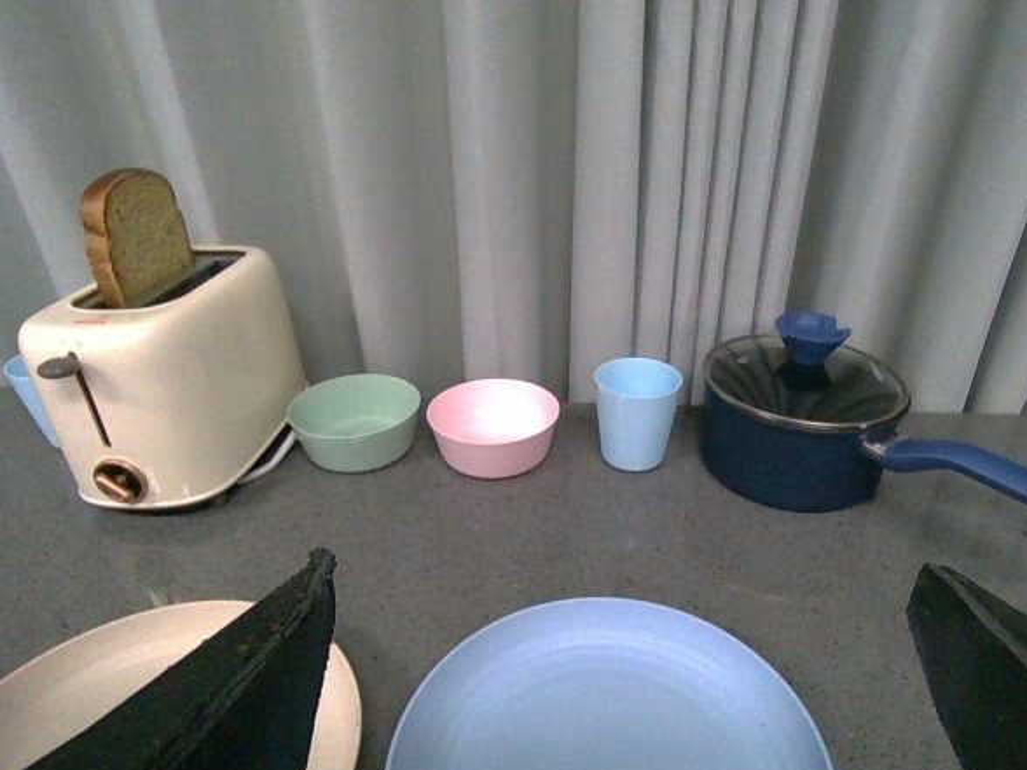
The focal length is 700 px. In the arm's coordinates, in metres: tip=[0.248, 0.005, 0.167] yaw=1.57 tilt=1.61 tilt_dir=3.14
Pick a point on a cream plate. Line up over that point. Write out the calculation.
Cream plate: pixel (70, 690)
Spot straight below the gripper: below the picture
Error right in the picture ≈ -0.292 m
Error up in the picture ≈ 0.198 m
Picture right, in the arm's axes = (cos(yaw), sin(yaw)) = (cos(1.57), sin(1.57)) = (0.001, 1.000)
Picture up, in the arm's axes = (-sin(yaw), cos(yaw)) = (-1.000, 0.001)
Move = error right * picture right + error up * picture up = -0.292 * (0.001, 1.000) + 0.198 * (-1.000, 0.001) = (-0.198, -0.292) m
Target = tip + move = (0.248, 0.005) + (-0.198, -0.292) = (0.050, -0.287) m
Length of the move = sqrt((-0.198)^2 + (-0.292)^2) = 0.353 m
Lined up to begin with (within 0.02 m)? 0.353 >= 0.02, so no
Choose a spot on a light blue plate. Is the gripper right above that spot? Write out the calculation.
Light blue plate: pixel (612, 723)
Spot straight below the gripper: below the picture
Error right in the picture ≈ 0.014 m
Error up in the picture ≈ 0.189 m
Picture right, in the arm's axes = (cos(yaw), sin(yaw)) = (cos(1.57), sin(1.57)) = (0.001, 1.000)
Picture up, in the arm's axes = (-sin(yaw), cos(yaw)) = (-1.000, 0.001)
Move = error right * picture right + error up * picture up = 0.014 * (0.001, 1.000) + 0.189 * (-1.000, 0.001) = (-0.189, 0.014) m
Target = tip + move = (0.248, 0.005) + (-0.189, 0.014) = (0.059, 0.019) m
Length of the move = sqrt((-0.189)^2 + 0.014^2) = 0.190 m
Lined up (within 0.02 m)? 0.190 >= 0.02, so no
